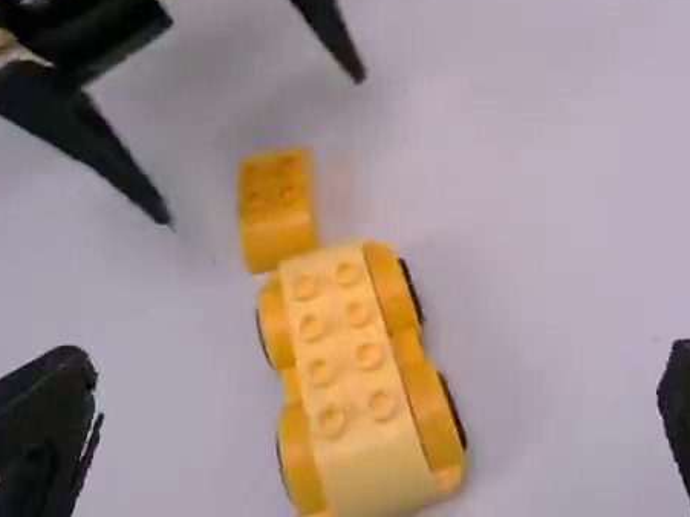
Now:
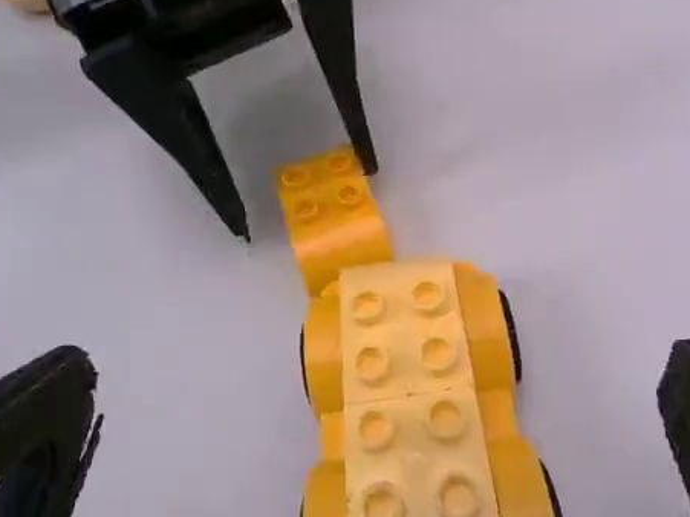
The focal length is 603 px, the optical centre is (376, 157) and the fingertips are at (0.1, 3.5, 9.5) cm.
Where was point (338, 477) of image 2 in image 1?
[300, 410]
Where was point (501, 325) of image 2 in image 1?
[402, 283]
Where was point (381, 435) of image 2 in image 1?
[324, 374]
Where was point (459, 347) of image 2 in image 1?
[372, 306]
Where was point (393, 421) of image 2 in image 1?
[331, 363]
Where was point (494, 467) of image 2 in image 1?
[404, 380]
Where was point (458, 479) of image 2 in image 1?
[379, 392]
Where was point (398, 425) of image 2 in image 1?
[335, 365]
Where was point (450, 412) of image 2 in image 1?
[370, 349]
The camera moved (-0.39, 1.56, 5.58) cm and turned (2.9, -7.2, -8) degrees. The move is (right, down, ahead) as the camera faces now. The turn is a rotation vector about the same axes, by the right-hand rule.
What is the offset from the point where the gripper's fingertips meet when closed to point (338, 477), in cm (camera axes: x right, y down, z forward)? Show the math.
Same point in image 1: (300, 410)
Lens distortion: small
With the camera's turn undone = (300, 410) rotated by (-2.9, 7.2, 8) degrees = (338, 435)
Shift in y = 435 - 477 = -42 px
Pixels from centre = 435 - 157 = 278 px
Depth = (focal length · move down - pixels from centre · move ahead) / shift = (603 · 1.56 - 278 · 5.58) / (-42) = (940.68 - 1551.24) / (-42) = -610.56 / (-42) = 14.5 cm
Right of the camera = (x - centre x) · depth / focal length = (338 - 376) · 14.5 / 603 = -0.9 cm
Down from the camera = (y - centre y) · depth / focal length = (477 - 157) · 14.5 / 603 = 7.7 cm
Offset = (right, down, depth) - fingertips = (-0.9, 7.7, 14.5) - (0.1, 3.5, 9.5) = (-1.0, 4.2, 5.0) cm
Would closing now pinch that exact spot? no
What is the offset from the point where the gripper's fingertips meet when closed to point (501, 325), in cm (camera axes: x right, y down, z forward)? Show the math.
Same point in image 1: (402, 283)
Lens distortion: small
With the camera's turn undone = (402, 283) rotated by (-2.9, 7.2, 8) degrees = (459, 325)
Shift in x = 459 - 501 = -42 px
Pixels from centre = 459 - 376 = 83 px
Depth = (focal length · move right - pixels from centre · move ahead) / shift = (603 · (-0.39) - 83 · 5.58) / (-42) = (-235.17 - 463.14) / (-42) = -698.31 / (-42) = 16.6 cm
Right of the camera = (x - centre x) · depth / focal length = (501 - 376) · 16.6 / 603 = 3.4 cm
Down from the camera = (y - centre y) · depth / focal length = (325 - 157) · 16.6 / 603 = 4.6 cm
Offset = (right, down, depth) - fingertips = (3.4, 4.6, 16.6) - (0.1, 3.5, 9.5) = (3.3, 1.1, 7.1) cm
Would closing now pinch that exact spot? no
